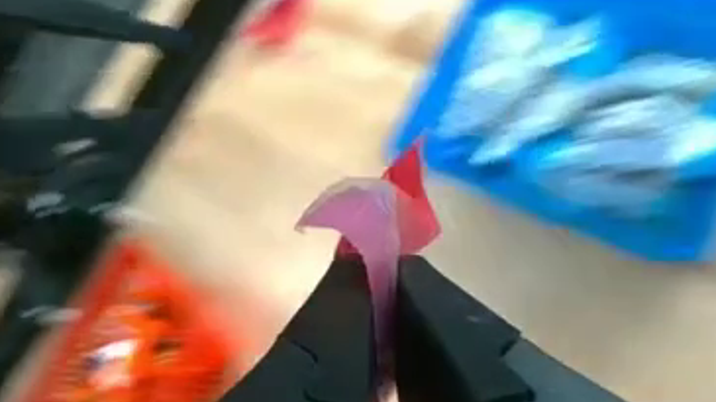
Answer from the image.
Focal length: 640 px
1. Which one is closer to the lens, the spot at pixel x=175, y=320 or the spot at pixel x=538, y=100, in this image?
spot at pixel x=538, y=100
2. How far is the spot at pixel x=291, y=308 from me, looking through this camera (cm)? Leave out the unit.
40.6
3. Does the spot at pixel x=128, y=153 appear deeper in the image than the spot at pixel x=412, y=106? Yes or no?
yes
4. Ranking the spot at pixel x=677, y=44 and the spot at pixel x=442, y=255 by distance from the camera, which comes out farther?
spot at pixel x=442, y=255
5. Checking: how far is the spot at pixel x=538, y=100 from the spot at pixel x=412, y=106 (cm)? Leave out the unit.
6.3
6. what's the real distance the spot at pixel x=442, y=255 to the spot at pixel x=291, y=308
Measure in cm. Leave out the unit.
10.9
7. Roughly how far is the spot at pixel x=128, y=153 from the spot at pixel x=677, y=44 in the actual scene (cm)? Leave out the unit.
46.0
